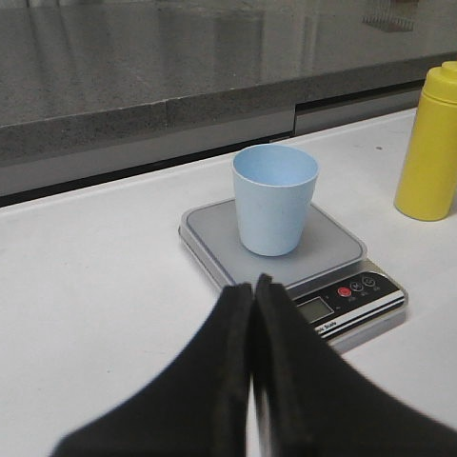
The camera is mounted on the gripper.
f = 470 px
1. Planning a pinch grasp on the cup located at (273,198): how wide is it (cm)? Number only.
6.4
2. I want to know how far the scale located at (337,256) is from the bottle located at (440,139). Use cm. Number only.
17.9
